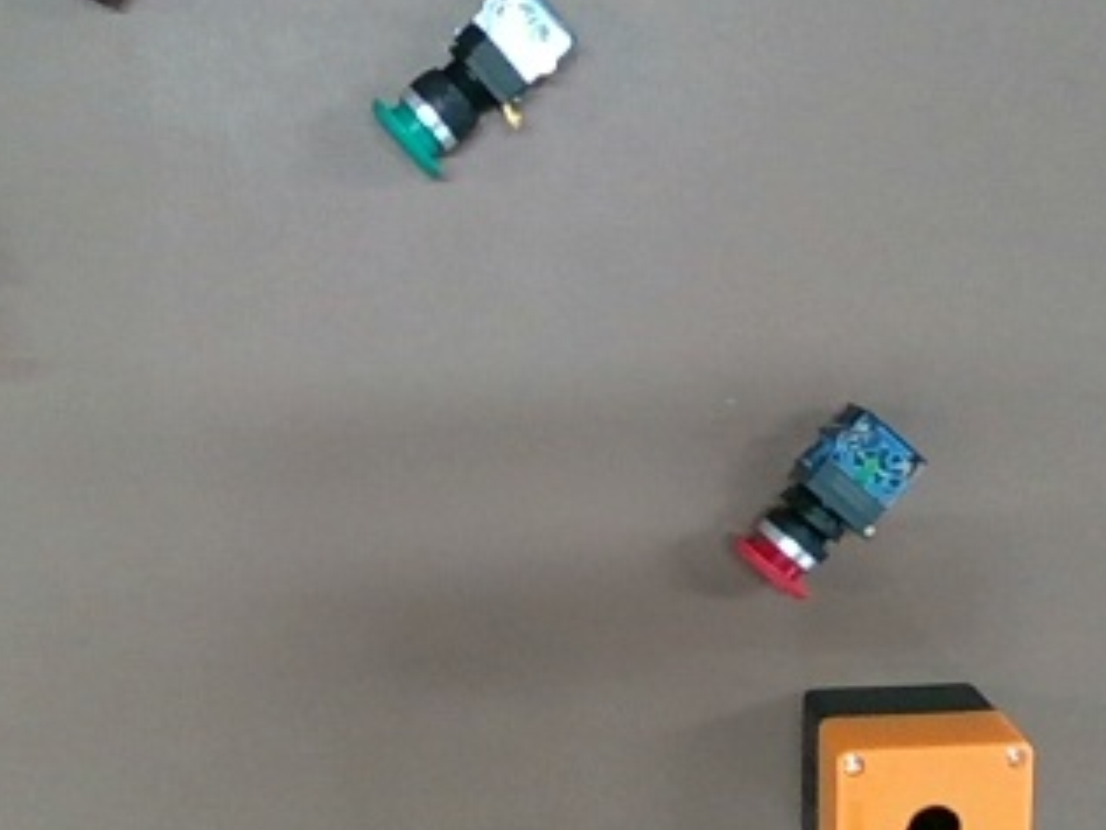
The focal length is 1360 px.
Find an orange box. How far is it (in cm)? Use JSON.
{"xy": [918, 768], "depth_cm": 52.6}
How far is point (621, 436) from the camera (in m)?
0.56
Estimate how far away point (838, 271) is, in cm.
55.2
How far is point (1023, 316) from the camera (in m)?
0.56
